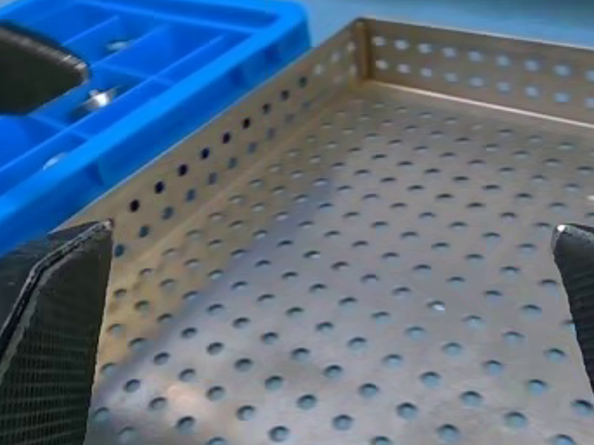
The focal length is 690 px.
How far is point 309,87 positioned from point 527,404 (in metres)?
0.204

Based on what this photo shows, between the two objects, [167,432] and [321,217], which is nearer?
[167,432]

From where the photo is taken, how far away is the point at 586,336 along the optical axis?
98mm

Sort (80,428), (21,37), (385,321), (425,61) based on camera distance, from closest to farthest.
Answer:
(80,428), (21,37), (385,321), (425,61)

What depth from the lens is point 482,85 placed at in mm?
346

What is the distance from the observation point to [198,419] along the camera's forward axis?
9.06 inches

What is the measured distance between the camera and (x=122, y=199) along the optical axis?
0.930ft

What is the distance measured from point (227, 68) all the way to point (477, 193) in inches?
4.95

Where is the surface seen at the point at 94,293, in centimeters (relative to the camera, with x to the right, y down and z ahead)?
(-2.7, 1.0, 9.1)

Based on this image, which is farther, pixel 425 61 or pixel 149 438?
pixel 425 61

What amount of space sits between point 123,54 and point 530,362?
0.955ft

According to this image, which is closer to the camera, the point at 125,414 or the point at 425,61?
the point at 125,414

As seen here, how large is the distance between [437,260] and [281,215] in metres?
0.077

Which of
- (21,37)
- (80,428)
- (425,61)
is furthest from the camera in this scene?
(425,61)

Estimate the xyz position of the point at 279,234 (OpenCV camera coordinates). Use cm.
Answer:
(-0.7, 0.5, 30.0)

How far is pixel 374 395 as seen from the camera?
0.227m

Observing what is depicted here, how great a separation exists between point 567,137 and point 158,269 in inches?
7.63

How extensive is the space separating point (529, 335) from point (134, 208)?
0.540 ft

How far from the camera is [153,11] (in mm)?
419

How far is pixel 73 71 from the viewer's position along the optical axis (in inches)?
7.66

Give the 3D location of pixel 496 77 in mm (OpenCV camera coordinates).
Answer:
(98, -72, 339)

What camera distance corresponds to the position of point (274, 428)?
224mm

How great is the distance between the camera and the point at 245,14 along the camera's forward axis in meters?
0.365
